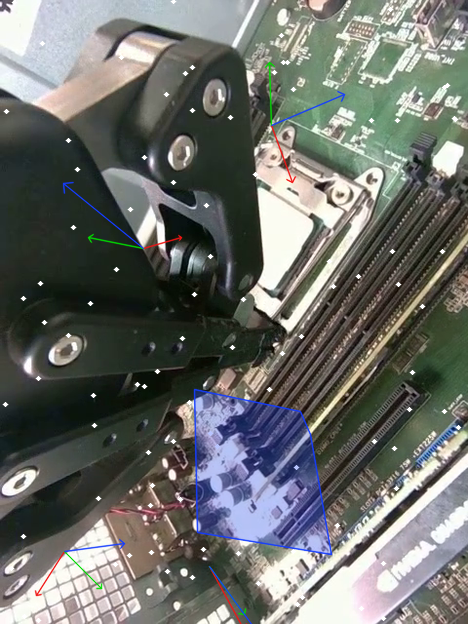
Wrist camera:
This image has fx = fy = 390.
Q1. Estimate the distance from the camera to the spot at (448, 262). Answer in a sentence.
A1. Its depth is about 11 centimeters.

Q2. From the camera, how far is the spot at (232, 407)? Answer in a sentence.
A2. The camera is 20 centimeters from the spot at (232, 407).

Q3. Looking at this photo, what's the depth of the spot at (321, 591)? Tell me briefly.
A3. Roughly 9 centimeters.

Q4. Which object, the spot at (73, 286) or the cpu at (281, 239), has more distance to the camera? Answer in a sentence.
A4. The farther one is the cpu at (281, 239).

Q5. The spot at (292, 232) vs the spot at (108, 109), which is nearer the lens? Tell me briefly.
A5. Should be the spot at (108, 109).

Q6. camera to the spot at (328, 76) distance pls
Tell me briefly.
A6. Roughly 19 centimeters.

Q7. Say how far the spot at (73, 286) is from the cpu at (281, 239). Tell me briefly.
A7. Approximately 13 centimeters.

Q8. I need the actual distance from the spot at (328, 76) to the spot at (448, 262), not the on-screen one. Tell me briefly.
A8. Roughly 12 centimeters in a straight line.

